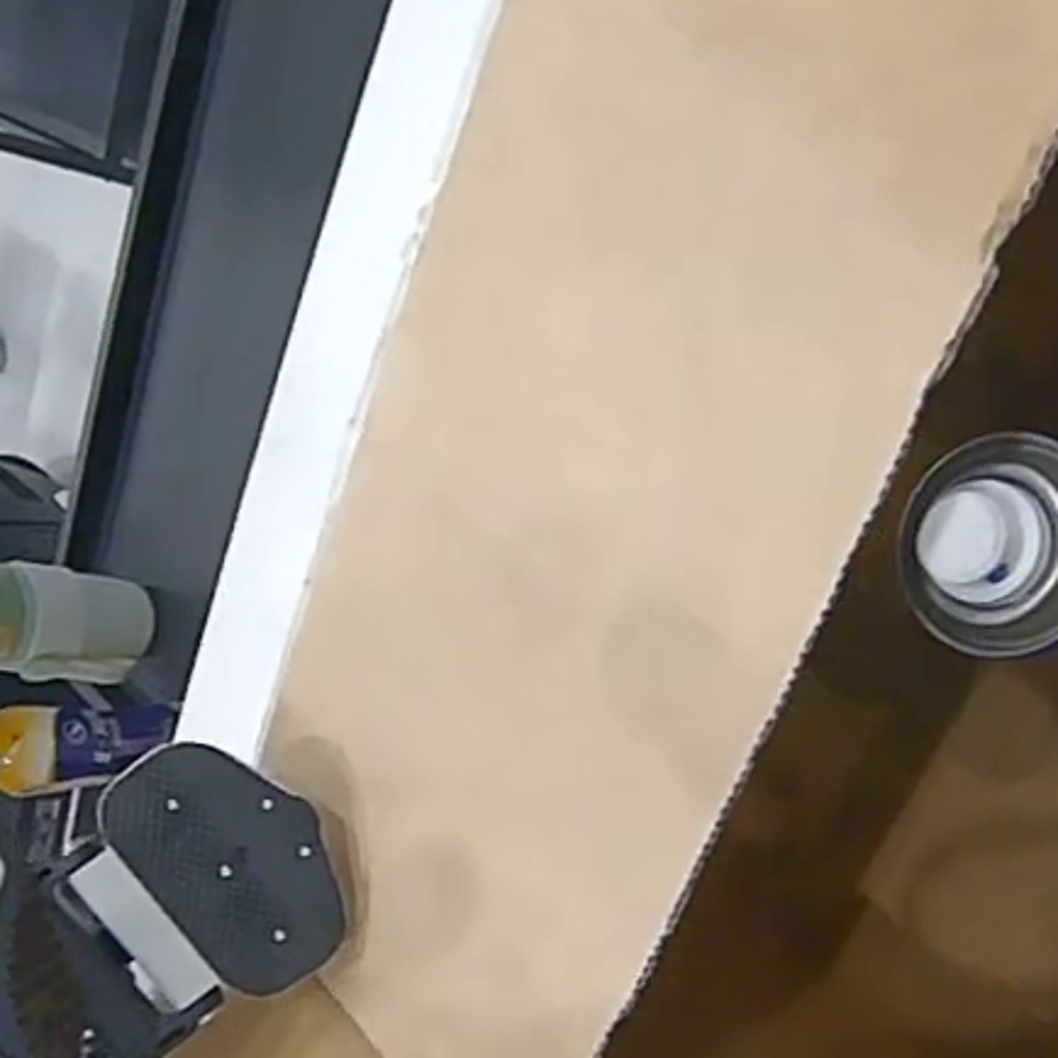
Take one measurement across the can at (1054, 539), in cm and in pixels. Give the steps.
Physical size ≈ 4.1 cm
Opposite edges: (1054, 437), (1054, 652)
Size in the image = 652 - 437 = 215 px
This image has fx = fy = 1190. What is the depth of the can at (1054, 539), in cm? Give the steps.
Distance = focal length * physical size / size in the image = 1190 * 4.1 / 215 = 22.7 cm
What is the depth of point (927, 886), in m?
0.35
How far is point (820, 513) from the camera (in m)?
0.19
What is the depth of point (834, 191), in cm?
18.5
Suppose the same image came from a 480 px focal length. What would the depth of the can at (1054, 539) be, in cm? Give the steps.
Distance = focal length * physical size / size in the image = 480 * 4.1 / 215 = 9.2 cm
